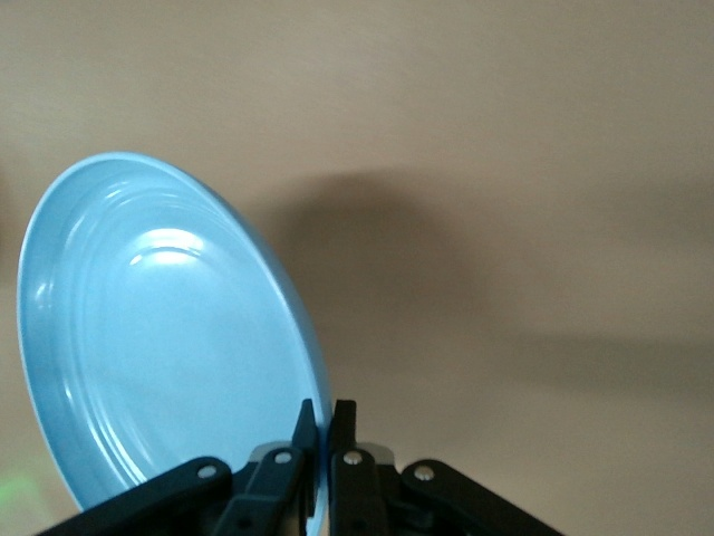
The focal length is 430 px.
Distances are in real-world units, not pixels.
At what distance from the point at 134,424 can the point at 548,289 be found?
0.22 meters

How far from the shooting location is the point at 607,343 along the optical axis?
0.24 metres

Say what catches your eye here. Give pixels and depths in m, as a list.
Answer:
- blue plate (157, 335): 0.174 m

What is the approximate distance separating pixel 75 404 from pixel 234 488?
136mm

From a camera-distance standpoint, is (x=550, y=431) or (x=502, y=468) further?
(x=502, y=468)

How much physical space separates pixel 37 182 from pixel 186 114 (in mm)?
186

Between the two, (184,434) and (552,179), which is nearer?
(184,434)

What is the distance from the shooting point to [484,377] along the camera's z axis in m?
0.27

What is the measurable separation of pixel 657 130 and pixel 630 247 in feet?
0.19

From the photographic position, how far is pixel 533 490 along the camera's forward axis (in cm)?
28.4

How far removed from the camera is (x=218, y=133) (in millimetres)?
289

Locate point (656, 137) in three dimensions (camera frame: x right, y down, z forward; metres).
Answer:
(0.138, -0.061, 0.199)

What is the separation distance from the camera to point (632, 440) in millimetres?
249

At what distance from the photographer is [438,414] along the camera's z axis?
293 mm

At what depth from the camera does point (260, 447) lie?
0.412ft

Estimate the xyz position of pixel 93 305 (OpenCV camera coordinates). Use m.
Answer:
(-0.115, 0.015, 0.184)

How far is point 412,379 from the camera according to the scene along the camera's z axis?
292 millimetres

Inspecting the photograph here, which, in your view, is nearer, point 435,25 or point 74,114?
point 435,25
